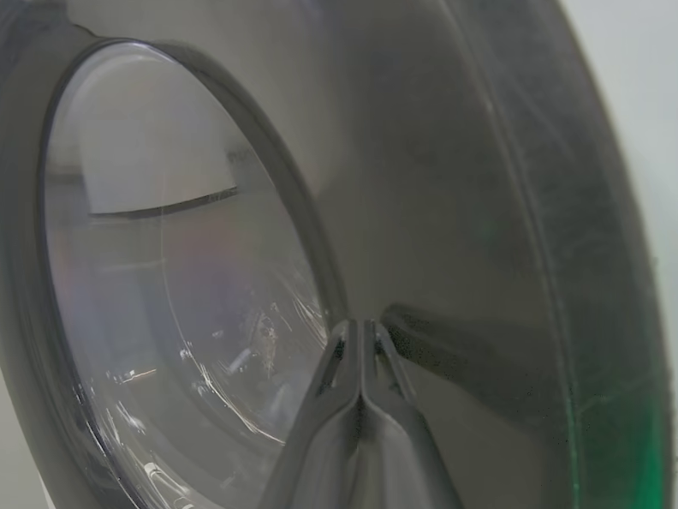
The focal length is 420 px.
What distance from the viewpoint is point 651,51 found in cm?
10.9

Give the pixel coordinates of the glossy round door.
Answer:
[449, 170]

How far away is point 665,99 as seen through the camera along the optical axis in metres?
0.11

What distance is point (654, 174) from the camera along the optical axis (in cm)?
11.3

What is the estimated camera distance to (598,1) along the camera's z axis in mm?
112

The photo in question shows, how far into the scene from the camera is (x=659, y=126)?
0.363 ft

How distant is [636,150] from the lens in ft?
0.38
